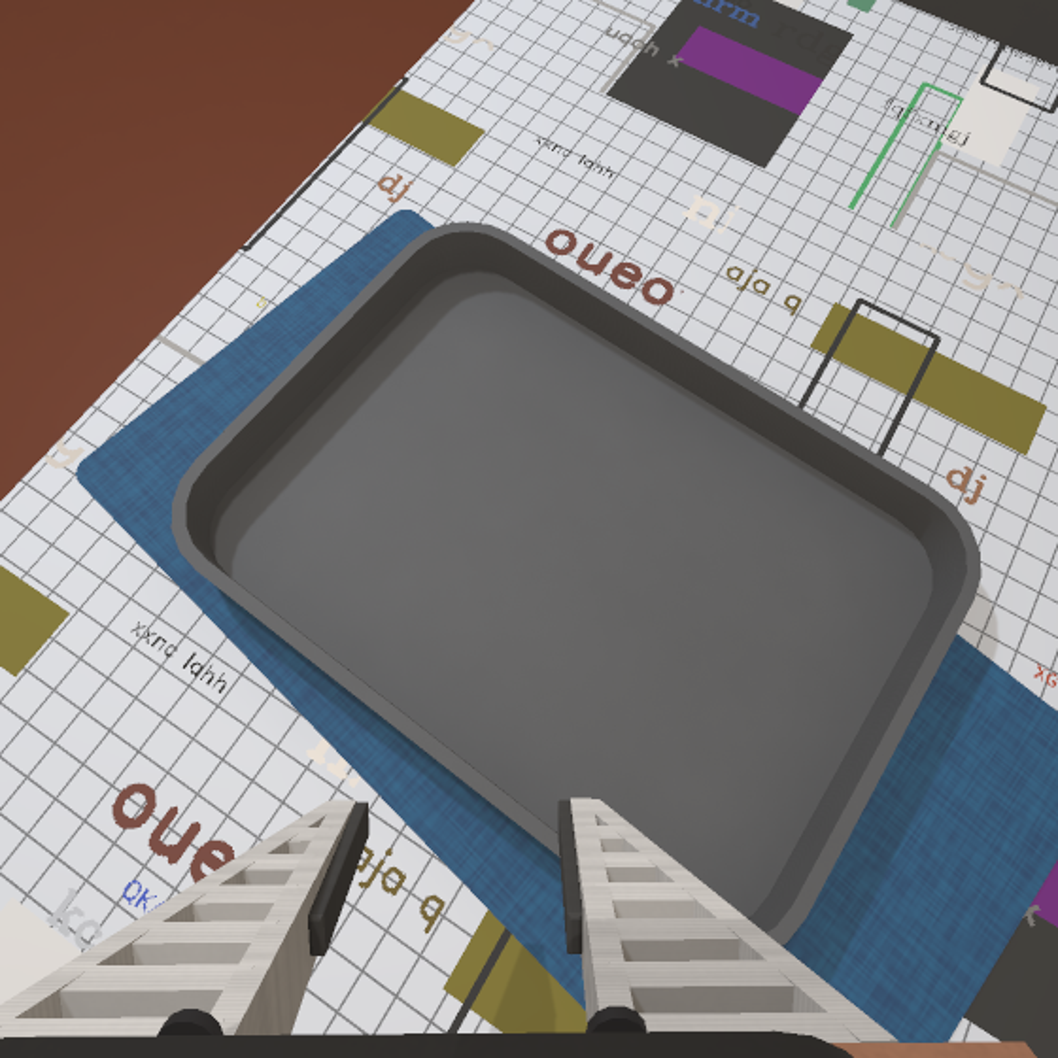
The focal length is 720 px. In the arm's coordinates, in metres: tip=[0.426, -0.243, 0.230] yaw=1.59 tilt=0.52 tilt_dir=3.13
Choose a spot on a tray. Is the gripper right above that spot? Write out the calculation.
Tray: at (588, 563)
Spot straight below the gripper: (491, 800)
Offset right in the picture ≈ 0.039 m
Offset up in the picture ≈ 0.092 m
Picture right, in the arm's axes = (cos(yaw), sin(yaw)) = (cos(1.59), sin(1.59)) = (-0.019, 1.000)
Picture up, in the arm's axes = (-sin(yaw), cos(yaw)) = (-1.000, -0.019)
Move = offset right * picture right + offset up * picture up = 0.039 * (-0.019, 1.000) + 0.092 * (-1.000, -0.019) = (-0.093, 0.037) m
Target = tip + move = (0.426, -0.243) + (-0.093, 0.037) = (0.333, -0.206) m
Distance to move = sqrt((-0.093)^2 + 0.037^2) = 0.100 m
Lined up (within 0.02 m)? 0.100 >= 0.02, so no
